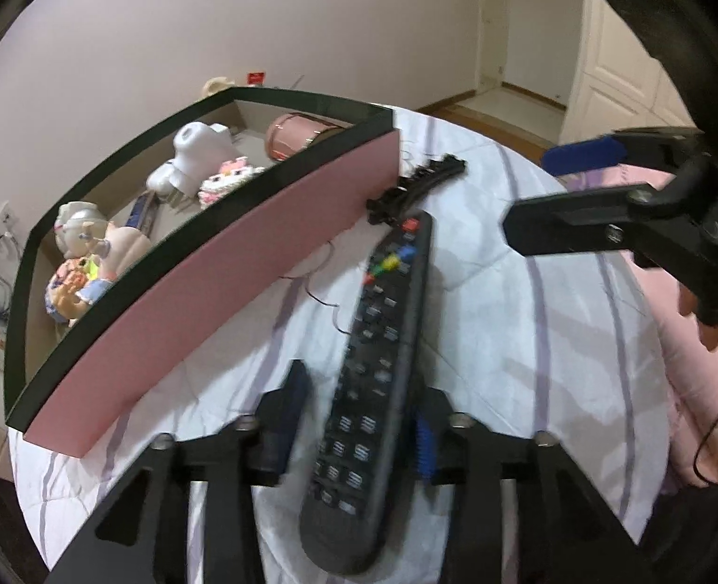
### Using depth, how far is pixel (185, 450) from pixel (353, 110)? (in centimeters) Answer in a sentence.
The actual distance between pixel (185, 450) and pixel (353, 110) is close to 19.6 centimeters.

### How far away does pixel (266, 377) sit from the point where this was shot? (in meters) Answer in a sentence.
Measured from the camera, pixel (266, 377) is 0.119 meters away.

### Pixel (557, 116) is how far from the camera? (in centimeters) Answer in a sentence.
The distance between the lens and pixel (557, 116) is 220.6 centimeters.

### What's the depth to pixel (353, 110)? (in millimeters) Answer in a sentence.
From where the picture was taken, pixel (353, 110) is about 161 millimeters away.

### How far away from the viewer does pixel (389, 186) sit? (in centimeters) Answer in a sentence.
From the viewpoint of this photo, pixel (389, 186) is 17.5 centimeters away.

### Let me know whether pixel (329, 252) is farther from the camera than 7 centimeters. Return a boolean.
True

